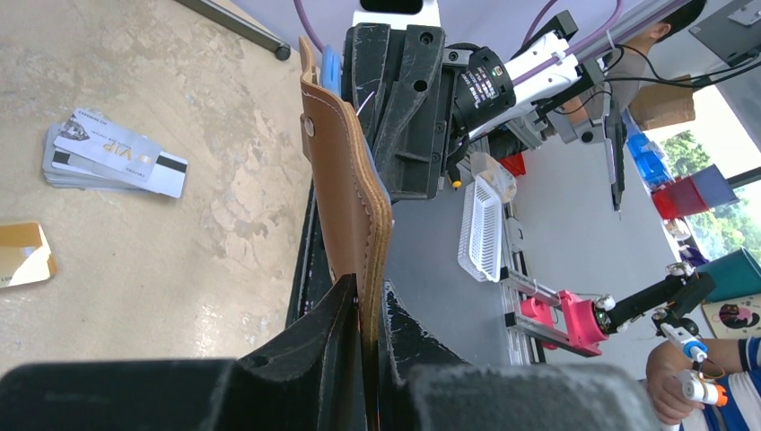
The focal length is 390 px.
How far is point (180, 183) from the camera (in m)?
0.450
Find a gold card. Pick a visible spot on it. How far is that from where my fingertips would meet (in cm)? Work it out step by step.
Where the fingertips would meet: at (365, 282), depth: about 14.8 cm
Gold card: at (22, 256), depth: about 32.9 cm
Ahead = object depth - fingertip depth = 32.9 - 14.8 = 18.1 cm
Right of the fingertips: about -30.5 cm
Down from the fingertips: about 0.8 cm
Distance = sqrt(ahead^2 + right^2 + down^2) = sqrt(18.1^2 + (-30.5)^2 + 0.8^2) = 35.5 cm
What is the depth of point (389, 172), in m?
0.193
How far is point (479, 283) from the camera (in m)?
0.849
